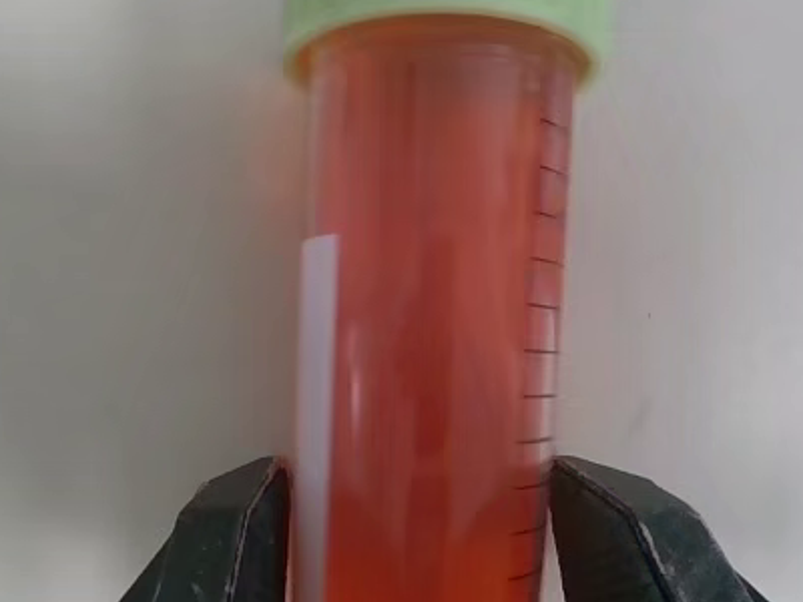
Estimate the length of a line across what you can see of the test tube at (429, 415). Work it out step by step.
Physical size ≈ 3.0 cm
Endpoints: (298, 415), (551, 415)
Size in pixels = 551 − 298 = 253 px
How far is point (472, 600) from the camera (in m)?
0.091
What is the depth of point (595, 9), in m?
0.084
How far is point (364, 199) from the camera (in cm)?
8.4
